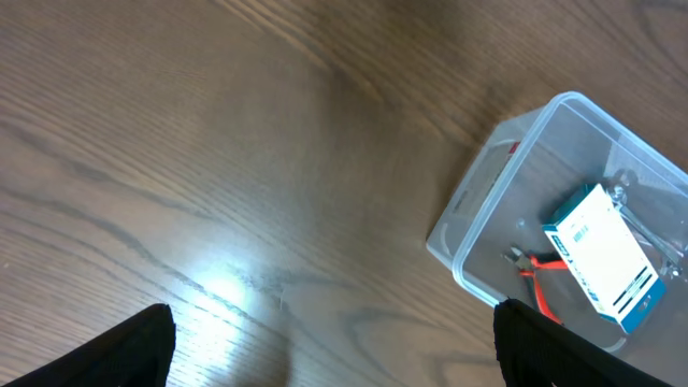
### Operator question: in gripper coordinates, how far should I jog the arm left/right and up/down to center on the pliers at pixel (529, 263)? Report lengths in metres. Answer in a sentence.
The sideways and vertical offset from the gripper's axis to the pliers at pixel (529, 263) is 0.205 m right and 0.169 m down.

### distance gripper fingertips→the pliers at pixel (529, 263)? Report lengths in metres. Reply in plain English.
Straight-line range from the fingertips to the pliers at pixel (529, 263): 0.361 m.

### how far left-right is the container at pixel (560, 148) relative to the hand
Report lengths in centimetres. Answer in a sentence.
Seen from the wrist camera, the container at pixel (560, 148) is offset from the fingertips by 23.7 cm right.

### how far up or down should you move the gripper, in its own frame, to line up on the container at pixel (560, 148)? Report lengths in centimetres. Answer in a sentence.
The up/down move of the end effector in its own frame that lines it up with the container at pixel (560, 148) is 5.2 cm down.

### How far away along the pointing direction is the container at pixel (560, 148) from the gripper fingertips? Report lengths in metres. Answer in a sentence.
To be level with the container at pixel (560, 148), the gripper must still advance 0.296 m.

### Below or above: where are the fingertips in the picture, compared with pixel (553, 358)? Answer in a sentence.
The fingertips appear above pixel (553, 358) in the picture.

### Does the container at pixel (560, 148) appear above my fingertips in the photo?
Yes.

